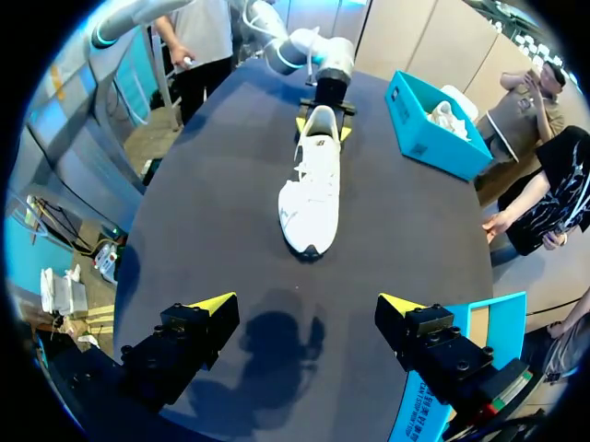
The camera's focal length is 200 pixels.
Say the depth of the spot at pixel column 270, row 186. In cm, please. Somewhere near 39 centimetres.
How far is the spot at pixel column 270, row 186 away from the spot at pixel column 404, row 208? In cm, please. ~30 centimetres
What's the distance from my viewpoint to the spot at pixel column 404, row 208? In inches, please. 16 inches from the camera.
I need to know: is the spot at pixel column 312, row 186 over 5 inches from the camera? yep
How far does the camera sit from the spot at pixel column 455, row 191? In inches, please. I'd estimate 18 inches.
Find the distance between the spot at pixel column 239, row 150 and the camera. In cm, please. The spot at pixel column 239, row 150 sits about 42 centimetres away.
